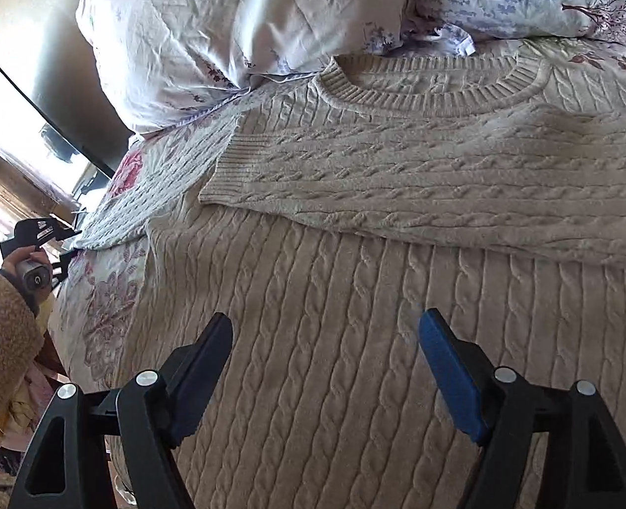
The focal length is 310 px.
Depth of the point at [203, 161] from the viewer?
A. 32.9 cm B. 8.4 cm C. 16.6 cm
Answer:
A
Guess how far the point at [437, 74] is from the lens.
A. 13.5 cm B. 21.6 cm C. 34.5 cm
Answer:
B
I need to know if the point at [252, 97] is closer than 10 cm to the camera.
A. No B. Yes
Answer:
A
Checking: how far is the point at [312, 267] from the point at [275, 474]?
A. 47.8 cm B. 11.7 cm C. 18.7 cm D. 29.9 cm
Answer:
B
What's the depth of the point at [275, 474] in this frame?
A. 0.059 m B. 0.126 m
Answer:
B
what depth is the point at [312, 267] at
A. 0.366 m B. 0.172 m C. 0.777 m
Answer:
B
